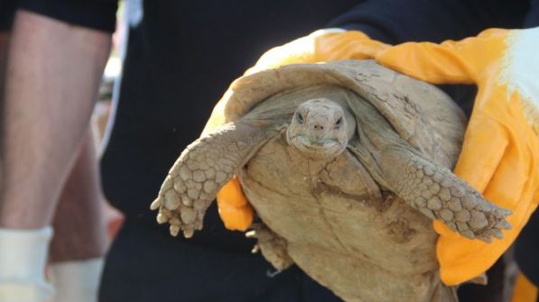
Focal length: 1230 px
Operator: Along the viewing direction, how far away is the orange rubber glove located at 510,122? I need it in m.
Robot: 0.749
